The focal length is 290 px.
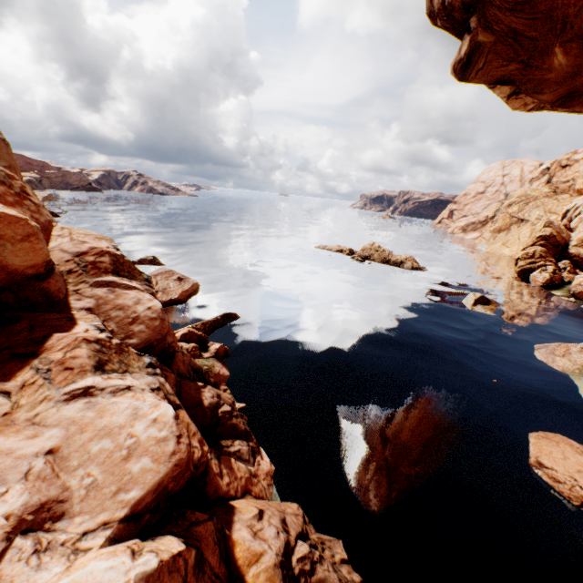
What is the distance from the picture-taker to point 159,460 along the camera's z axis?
4922 mm

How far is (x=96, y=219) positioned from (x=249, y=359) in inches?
2175

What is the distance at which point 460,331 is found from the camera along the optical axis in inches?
871

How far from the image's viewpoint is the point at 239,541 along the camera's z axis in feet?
19.2

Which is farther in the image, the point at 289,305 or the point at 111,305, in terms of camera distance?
the point at 289,305

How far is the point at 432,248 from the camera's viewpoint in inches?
2448

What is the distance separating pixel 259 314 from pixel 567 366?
19927 millimetres

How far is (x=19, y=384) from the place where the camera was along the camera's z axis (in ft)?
17.6

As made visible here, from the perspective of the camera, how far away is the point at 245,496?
7.94 metres

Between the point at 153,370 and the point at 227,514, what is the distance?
3648mm

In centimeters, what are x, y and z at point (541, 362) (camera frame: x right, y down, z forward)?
(1600, 452, 1866)

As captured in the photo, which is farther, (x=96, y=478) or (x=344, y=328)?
(x=344, y=328)

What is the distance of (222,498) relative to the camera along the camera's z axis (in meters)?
7.30

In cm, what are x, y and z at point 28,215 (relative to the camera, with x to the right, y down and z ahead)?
(-816, -236, 905)

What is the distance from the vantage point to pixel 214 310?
69.9ft

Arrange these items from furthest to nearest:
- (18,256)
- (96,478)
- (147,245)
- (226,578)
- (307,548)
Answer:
(147,245)
(18,256)
(307,548)
(226,578)
(96,478)

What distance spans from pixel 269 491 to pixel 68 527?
604 centimetres

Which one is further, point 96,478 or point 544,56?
point 544,56

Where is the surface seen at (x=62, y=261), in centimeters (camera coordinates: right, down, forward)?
(-687, -89, 874)

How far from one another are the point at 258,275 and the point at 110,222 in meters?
38.4

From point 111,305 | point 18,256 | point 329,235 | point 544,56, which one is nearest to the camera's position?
point 18,256

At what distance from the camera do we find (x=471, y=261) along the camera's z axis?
51.1 meters

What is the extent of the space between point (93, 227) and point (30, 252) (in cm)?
4855
